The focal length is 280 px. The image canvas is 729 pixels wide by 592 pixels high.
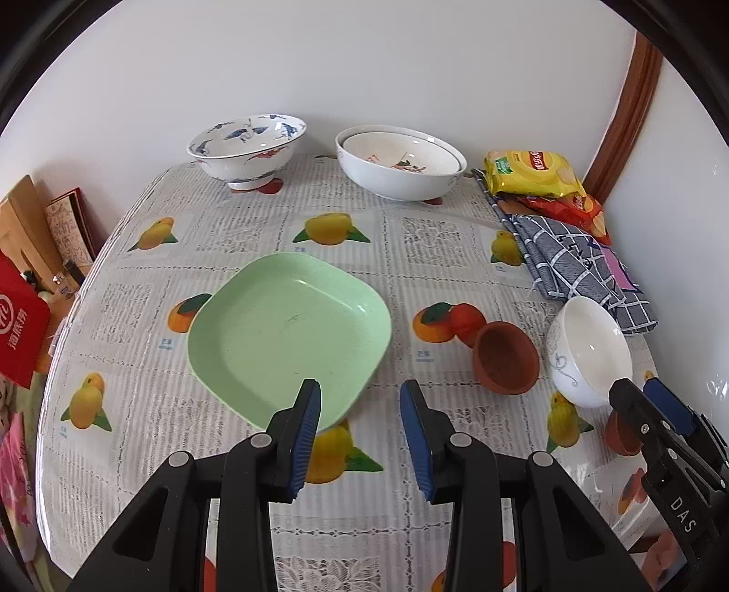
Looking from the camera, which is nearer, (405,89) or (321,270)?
(321,270)

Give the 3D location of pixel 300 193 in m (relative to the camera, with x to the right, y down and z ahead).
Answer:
(-0.084, -0.177, 0.367)

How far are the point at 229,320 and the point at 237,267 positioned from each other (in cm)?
8.2

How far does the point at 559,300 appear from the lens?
11.84 inches

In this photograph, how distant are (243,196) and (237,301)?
0.695ft

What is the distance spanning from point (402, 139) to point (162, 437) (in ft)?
1.731

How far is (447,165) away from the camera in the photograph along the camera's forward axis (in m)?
0.380

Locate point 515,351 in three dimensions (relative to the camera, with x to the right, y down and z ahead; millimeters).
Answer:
(148, 33, 238)

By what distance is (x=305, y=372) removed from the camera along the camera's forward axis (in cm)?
21.4

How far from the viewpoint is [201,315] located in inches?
7.83

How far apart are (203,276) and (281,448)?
0.256 meters

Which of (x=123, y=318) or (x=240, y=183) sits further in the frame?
(x=240, y=183)

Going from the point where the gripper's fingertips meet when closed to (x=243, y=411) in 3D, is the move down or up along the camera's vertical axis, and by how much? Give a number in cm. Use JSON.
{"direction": "down", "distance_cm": 2.8}

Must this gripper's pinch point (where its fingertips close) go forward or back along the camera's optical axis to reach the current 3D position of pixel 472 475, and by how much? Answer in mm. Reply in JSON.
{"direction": "back", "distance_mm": 69}

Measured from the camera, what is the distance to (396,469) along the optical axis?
19.0 cm

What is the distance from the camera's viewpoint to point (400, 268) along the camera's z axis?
30.3 centimetres

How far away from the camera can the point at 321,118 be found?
1.314 ft

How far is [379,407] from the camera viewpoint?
0.712 ft

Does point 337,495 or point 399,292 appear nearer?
point 337,495

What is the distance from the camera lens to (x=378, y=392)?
22.4 centimetres

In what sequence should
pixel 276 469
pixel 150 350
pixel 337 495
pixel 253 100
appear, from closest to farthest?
pixel 276 469 → pixel 337 495 → pixel 150 350 → pixel 253 100

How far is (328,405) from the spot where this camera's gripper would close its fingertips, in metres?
0.076

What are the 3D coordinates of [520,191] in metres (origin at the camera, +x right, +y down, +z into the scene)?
(0.271, -0.213, 0.384)

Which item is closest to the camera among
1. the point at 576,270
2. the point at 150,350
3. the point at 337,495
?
the point at 337,495

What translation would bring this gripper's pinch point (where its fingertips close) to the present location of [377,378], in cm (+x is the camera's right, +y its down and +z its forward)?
(1.5, 1.7, 10.1)

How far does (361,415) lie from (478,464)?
15.5 cm

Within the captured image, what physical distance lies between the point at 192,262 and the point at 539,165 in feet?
1.794
